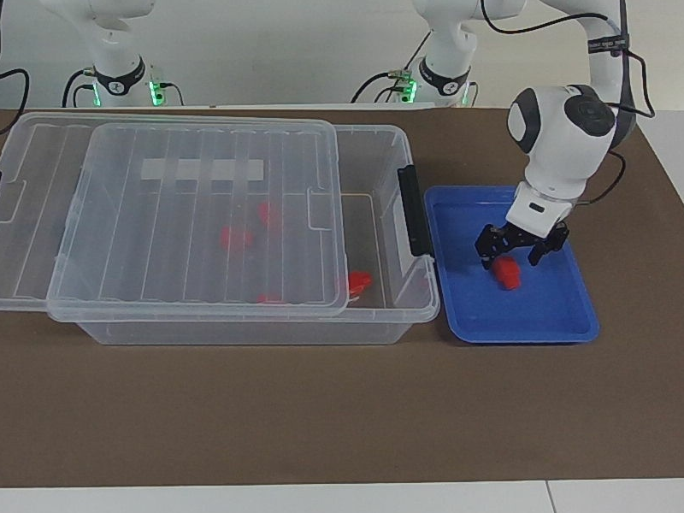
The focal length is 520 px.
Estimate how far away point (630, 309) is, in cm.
96.6
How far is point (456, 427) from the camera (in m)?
0.84
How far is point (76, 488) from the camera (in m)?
0.78
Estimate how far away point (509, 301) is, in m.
0.96
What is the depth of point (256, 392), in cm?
86.4
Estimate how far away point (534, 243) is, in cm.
89.2
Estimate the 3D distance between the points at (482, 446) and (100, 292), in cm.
63.1
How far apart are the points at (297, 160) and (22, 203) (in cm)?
45.9
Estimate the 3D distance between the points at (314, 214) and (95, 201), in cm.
36.1
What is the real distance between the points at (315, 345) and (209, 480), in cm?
26.8
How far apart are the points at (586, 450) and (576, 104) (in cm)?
53.4
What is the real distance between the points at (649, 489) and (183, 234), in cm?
80.8
